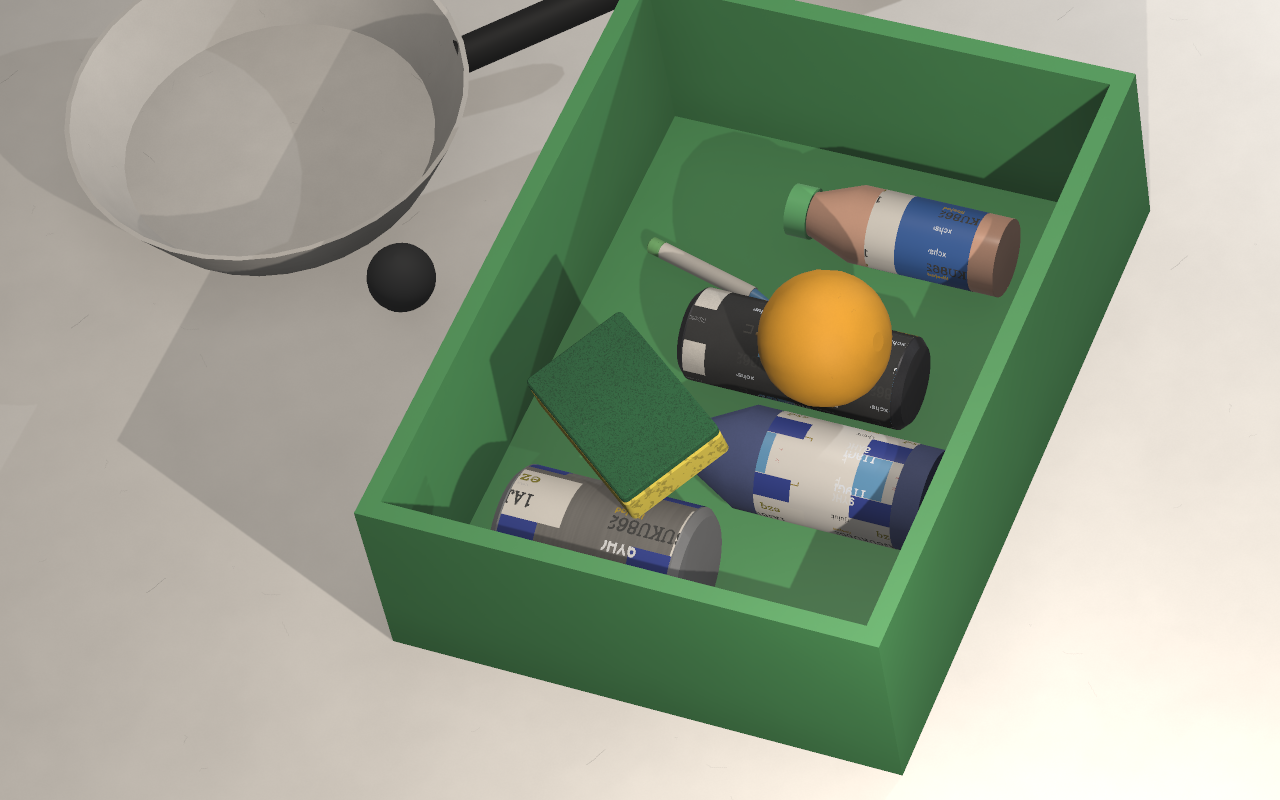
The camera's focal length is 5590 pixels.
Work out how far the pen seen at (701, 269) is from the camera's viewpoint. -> 318 cm.
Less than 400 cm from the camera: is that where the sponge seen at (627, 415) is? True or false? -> True.
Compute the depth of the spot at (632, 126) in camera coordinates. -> 320 cm.
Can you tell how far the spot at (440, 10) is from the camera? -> 328 cm.
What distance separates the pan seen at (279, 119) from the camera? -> 331 cm.
